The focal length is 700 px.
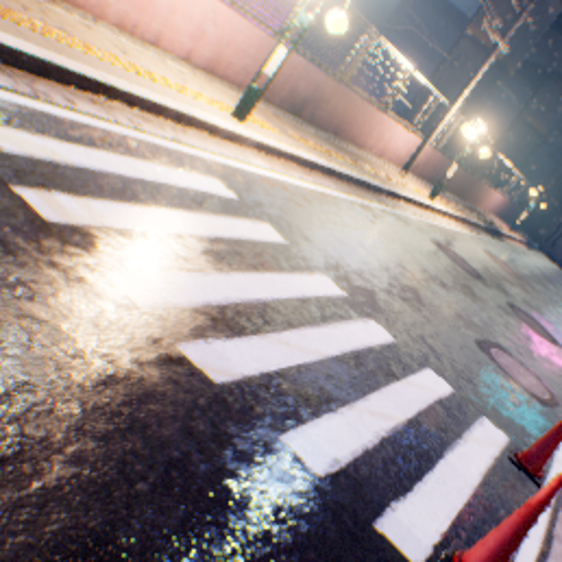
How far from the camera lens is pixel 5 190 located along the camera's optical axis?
4668mm

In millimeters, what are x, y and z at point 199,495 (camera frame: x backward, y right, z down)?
(-3142, -339, 954)

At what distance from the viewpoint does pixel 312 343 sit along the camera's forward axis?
547cm

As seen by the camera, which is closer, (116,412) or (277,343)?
(116,412)

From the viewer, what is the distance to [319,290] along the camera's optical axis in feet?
22.0

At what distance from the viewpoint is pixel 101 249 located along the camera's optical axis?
4732 millimetres

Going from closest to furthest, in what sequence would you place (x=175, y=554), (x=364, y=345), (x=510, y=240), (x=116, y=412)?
(x=175, y=554), (x=116, y=412), (x=364, y=345), (x=510, y=240)

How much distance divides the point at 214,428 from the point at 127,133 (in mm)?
4245

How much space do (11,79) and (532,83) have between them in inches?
1429

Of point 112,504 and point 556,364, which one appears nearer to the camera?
point 112,504

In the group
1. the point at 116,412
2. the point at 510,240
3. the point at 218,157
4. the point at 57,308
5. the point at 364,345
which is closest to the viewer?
the point at 116,412

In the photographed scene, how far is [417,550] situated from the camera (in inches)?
147

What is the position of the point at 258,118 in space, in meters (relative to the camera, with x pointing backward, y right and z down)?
(-11.42, -0.23, -2.44)

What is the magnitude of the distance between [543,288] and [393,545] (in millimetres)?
19703

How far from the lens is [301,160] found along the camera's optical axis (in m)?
11.2

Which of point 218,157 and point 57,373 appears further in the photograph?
point 218,157

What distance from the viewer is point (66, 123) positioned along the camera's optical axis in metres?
6.41

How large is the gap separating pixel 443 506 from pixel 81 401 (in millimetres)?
2370

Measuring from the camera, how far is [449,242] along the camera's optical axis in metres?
15.8

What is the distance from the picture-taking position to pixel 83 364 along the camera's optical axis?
3539mm

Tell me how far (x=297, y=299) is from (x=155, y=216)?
4.22 feet

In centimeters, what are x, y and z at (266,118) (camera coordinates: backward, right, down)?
(-1210, -11, -259)

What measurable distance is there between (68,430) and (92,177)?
2996mm
